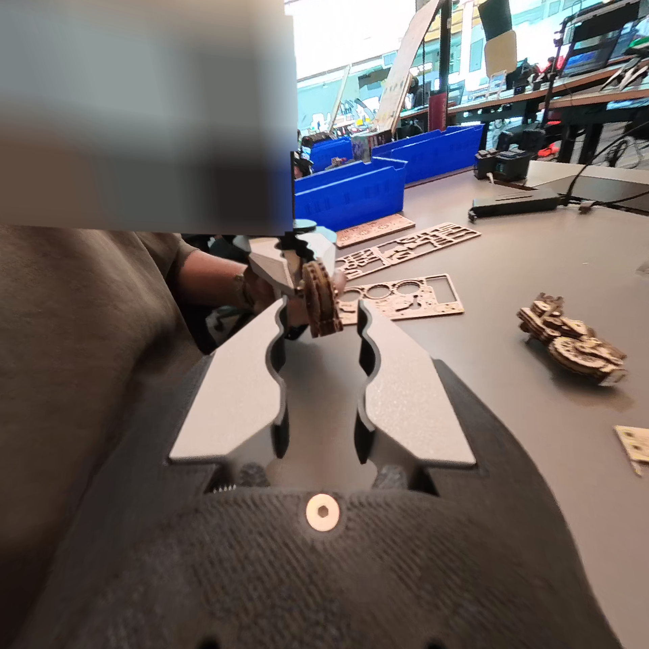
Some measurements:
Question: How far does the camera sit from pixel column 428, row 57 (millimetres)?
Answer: 4577 millimetres

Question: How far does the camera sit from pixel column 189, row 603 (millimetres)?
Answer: 40 millimetres

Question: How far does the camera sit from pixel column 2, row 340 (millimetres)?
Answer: 154 millimetres

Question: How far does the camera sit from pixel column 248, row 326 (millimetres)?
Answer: 109 millimetres

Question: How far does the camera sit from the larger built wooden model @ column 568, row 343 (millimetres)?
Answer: 222 millimetres

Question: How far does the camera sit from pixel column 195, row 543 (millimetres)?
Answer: 46 millimetres

